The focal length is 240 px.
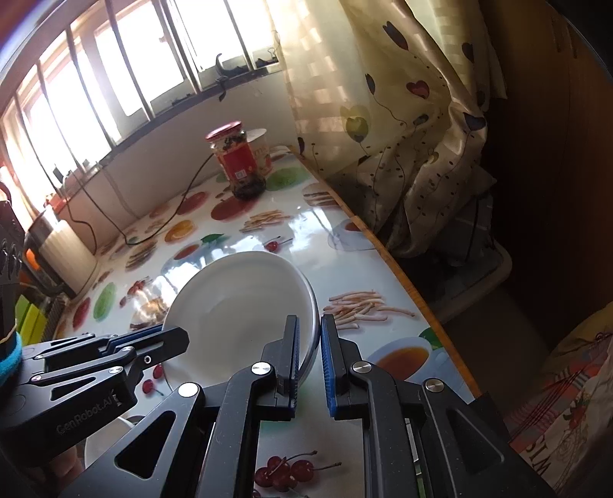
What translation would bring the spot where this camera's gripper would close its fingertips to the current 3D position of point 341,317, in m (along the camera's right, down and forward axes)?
(0.030, 0.014, 0.075)

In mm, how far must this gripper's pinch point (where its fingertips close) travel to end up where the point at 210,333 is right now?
78

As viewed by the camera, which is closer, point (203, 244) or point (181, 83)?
point (203, 244)

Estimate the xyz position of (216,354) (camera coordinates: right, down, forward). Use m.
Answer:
(-0.063, 0.066, 0.148)

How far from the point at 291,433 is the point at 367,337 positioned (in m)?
0.10

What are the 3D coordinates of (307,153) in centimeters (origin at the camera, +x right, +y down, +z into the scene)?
(0.4, -24.1, 49.4)

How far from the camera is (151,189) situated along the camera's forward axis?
532 mm

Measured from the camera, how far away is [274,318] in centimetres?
15.1

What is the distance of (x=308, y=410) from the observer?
0.15 meters

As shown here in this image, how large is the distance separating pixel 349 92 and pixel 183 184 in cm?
47.6

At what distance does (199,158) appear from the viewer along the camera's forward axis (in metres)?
0.53

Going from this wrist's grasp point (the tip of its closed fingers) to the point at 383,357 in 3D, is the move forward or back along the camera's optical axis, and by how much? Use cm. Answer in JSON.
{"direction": "forward", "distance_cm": 3.8}

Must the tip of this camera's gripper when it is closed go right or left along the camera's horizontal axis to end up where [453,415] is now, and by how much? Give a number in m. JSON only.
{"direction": "right", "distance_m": 0.044}

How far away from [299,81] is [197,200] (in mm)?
344

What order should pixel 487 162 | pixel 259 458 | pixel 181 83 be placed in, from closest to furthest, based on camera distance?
pixel 259 458 → pixel 181 83 → pixel 487 162

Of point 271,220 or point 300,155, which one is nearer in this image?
point 271,220

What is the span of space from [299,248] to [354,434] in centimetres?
20.7

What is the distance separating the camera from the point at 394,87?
36.5 cm

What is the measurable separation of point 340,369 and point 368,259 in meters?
0.17

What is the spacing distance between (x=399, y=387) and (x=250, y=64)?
65.5 cm

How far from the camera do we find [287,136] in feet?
1.83

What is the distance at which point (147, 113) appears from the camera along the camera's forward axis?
0.41 metres

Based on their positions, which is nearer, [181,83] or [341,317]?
[341,317]

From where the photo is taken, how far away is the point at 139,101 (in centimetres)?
38.0

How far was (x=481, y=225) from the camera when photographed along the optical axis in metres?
0.46

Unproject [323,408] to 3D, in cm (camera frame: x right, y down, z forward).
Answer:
(1.3, 11.2, 15.3)

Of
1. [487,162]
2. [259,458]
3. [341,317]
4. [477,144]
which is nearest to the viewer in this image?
[259,458]
